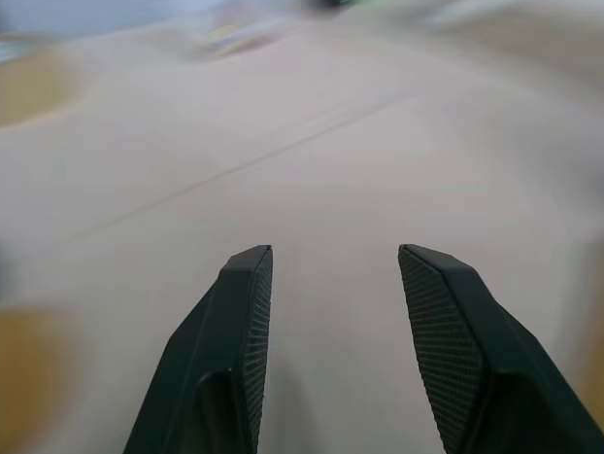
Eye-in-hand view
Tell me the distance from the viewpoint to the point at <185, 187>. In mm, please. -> About 231 mm
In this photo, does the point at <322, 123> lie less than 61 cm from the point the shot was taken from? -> Yes
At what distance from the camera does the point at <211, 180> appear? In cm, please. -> About 23.6 cm
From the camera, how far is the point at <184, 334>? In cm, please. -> About 6.6 cm
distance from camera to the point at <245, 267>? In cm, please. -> About 7.9 cm
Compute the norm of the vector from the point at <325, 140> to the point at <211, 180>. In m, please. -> About 0.085 m
